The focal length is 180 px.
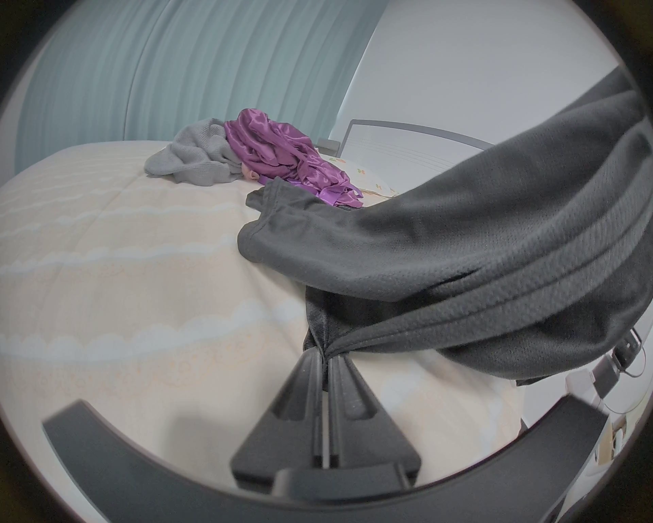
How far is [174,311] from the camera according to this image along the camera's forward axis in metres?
0.075

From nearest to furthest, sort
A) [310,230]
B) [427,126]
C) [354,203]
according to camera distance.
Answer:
[310,230] < [354,203] < [427,126]

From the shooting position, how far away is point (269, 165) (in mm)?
302

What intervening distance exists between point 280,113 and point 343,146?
1.959 feet

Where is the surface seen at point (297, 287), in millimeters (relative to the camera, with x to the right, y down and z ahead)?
(-20, 18, 124)

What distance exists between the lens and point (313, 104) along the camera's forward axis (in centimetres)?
121.4

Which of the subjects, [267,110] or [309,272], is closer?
[309,272]

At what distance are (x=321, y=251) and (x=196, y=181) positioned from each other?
0.247 metres

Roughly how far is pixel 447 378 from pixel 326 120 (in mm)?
1876

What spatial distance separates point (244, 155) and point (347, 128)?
135.9 centimetres

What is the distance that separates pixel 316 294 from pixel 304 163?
30.6cm

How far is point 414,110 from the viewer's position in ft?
2.457

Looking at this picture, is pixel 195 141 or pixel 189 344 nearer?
pixel 189 344

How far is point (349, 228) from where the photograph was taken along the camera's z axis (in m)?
0.156

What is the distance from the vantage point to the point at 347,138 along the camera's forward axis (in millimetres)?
1196

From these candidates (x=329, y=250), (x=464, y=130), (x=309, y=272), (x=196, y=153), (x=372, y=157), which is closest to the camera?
(x=309, y=272)

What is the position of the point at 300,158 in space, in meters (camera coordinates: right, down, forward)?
(-0.051, -0.201, 0.313)

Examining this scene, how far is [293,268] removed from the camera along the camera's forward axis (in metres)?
0.110

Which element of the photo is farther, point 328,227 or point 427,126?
point 427,126

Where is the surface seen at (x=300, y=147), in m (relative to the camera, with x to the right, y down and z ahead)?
(-0.052, -0.228, 0.315)

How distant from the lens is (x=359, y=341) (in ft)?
0.275

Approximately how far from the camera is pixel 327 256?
0.403 feet

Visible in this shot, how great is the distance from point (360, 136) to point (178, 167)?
4.114ft
